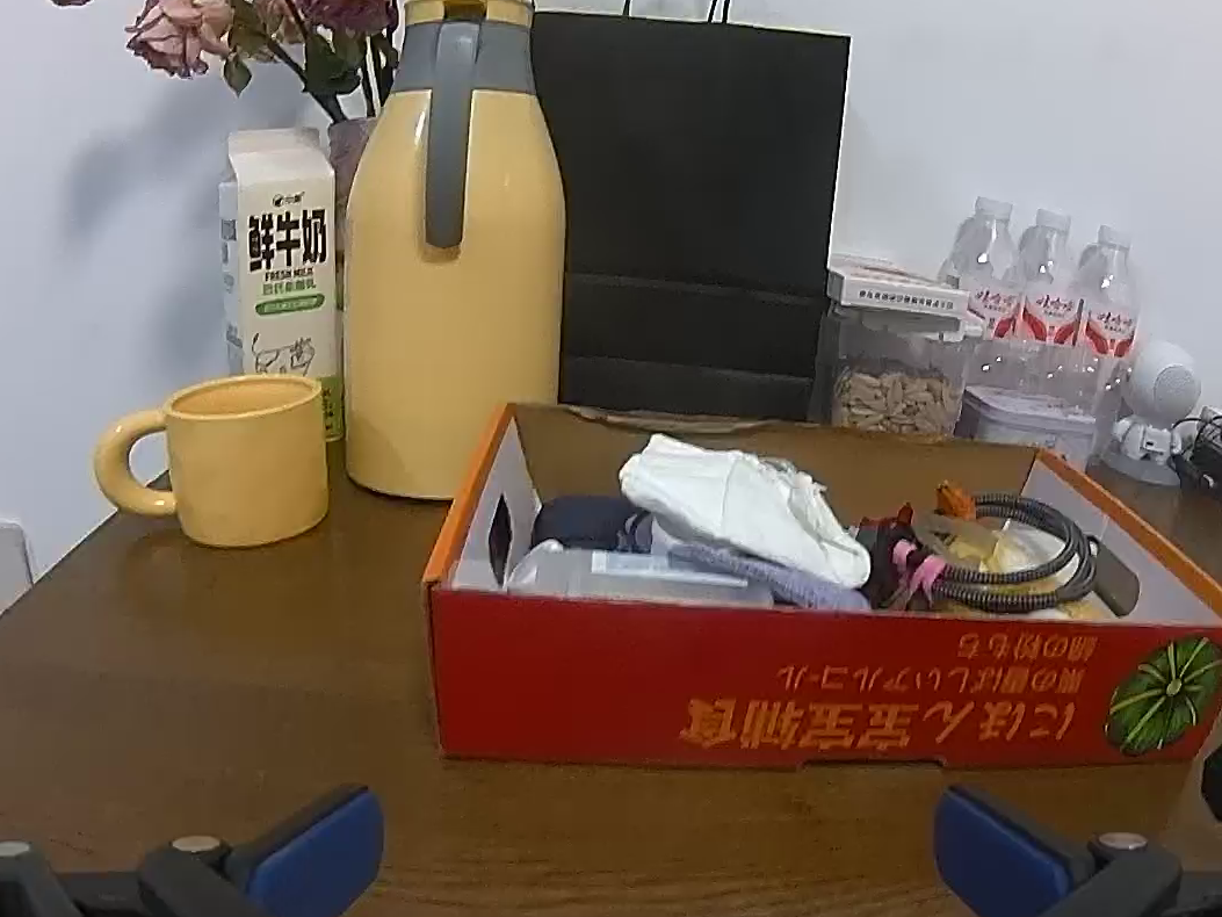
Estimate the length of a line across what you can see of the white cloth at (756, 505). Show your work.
Real size ≈ 10.7 cm
Edges: (624, 464), (854, 537)
Size in the image = sqrt((854 - 624)^2 + (537 - 464)^2) = 241 px
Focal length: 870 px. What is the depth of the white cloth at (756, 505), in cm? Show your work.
Depth = focal length * real size / size in the image = 870 * 10.7 / 241 = 38.6 cm
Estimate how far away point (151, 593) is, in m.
0.390
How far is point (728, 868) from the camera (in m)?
0.268
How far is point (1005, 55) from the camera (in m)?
0.623
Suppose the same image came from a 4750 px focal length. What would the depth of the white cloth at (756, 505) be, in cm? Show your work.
Depth = focal length * real size / size in the image = 4750 * 10.7 / 241 = 210.9 cm
